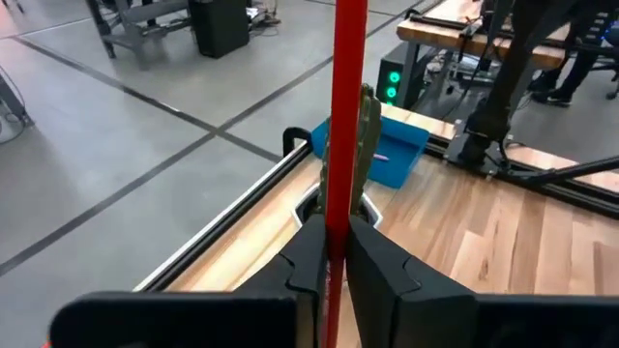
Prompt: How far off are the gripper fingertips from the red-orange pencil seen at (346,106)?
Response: roughly 47 mm

